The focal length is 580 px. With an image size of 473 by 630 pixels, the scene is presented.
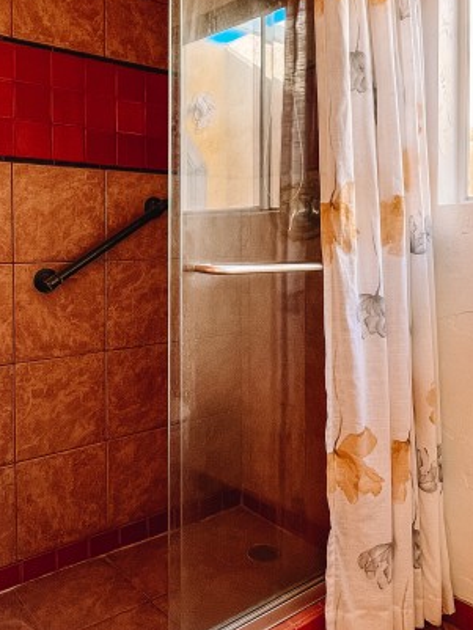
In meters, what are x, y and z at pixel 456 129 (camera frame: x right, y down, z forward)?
(0.60, -0.52, 1.55)

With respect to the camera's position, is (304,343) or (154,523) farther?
(154,523)

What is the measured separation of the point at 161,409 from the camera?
2172mm

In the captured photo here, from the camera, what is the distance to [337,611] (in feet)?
4.99

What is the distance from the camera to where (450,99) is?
5.05 feet

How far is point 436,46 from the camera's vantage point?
150 centimetres

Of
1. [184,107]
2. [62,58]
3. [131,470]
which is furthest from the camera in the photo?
[131,470]

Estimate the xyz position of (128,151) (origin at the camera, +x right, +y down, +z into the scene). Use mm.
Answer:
(-379, -582, 1969)

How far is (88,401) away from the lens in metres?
1.99

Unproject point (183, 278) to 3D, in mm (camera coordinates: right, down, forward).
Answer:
(-120, -91, 1290)

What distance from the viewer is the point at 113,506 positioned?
2.09 metres

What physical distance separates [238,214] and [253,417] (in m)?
0.53

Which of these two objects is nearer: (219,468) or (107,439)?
(219,468)

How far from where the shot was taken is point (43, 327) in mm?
1861

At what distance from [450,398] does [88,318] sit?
1.15 metres

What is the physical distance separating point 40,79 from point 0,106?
0.16 metres

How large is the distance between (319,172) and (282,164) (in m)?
0.10

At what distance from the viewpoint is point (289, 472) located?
1.63m

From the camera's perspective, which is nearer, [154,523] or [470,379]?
[470,379]

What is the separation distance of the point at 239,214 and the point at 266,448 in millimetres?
622

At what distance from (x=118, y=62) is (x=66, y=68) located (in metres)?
0.20

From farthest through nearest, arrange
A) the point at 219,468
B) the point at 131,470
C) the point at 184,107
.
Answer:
the point at 131,470, the point at 219,468, the point at 184,107

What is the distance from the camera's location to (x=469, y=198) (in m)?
1.56
